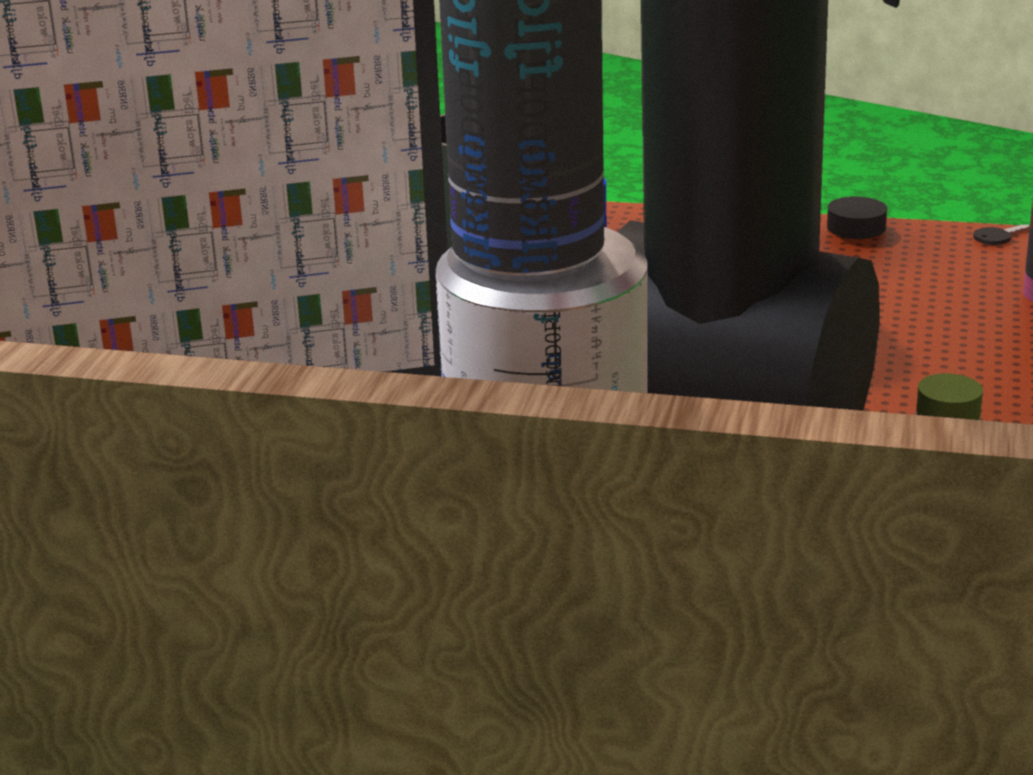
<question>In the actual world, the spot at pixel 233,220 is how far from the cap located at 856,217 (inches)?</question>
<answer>24.6</answer>
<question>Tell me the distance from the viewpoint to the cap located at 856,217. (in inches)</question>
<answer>50.7</answer>
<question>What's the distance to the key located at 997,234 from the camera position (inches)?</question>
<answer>50.5</answer>
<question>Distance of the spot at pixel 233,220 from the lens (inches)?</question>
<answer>30.6</answer>
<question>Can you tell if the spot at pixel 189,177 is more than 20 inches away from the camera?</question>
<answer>yes</answer>
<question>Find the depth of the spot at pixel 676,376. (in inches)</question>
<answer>33.2</answer>
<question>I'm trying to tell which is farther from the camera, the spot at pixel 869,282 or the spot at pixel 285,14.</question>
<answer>spot at pixel 869,282</answer>
